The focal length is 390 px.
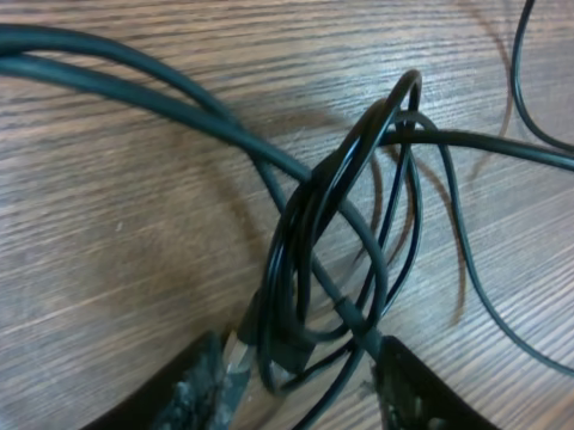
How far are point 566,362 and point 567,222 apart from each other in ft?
0.317

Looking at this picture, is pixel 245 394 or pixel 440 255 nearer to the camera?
pixel 245 394

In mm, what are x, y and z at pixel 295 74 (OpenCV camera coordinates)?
(3, -48, 132)

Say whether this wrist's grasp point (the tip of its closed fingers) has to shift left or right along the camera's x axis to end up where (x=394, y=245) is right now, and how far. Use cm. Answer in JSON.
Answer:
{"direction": "right", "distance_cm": 4.1}

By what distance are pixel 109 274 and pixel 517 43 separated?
7.88 inches

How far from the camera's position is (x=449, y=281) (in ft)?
0.591

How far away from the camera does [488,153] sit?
7.15 inches

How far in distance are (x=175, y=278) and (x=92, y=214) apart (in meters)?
0.030

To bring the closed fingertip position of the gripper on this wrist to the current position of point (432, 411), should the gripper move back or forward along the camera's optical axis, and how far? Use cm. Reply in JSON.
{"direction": "back", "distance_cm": 3.7}

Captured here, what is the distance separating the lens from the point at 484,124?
0.583 ft

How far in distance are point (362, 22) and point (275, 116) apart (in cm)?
5.1

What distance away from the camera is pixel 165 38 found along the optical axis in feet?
0.370

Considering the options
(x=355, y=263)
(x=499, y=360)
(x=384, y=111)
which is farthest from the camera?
(x=499, y=360)

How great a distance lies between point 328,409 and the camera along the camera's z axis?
0.157 meters

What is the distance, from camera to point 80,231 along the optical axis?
10.9 cm

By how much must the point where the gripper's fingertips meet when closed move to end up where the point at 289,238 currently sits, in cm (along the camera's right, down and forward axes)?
(-0.3, -2.8, 0.1)

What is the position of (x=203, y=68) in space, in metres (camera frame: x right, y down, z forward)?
(-0.025, -0.044, 0.118)

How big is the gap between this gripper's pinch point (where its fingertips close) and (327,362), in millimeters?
64

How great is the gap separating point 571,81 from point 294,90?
0.174m

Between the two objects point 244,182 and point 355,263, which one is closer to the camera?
point 244,182

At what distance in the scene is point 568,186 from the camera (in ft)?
0.713

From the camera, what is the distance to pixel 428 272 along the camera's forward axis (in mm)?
173

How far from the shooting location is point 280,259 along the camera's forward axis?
0.097m

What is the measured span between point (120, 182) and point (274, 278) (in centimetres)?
5.3

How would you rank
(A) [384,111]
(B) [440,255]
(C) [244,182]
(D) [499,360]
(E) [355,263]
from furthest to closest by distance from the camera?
1. (D) [499,360]
2. (B) [440,255]
3. (E) [355,263]
4. (C) [244,182]
5. (A) [384,111]

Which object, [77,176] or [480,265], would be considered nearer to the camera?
[77,176]

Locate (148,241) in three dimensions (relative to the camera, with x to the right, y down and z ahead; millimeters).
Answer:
(-41, 8, 118)
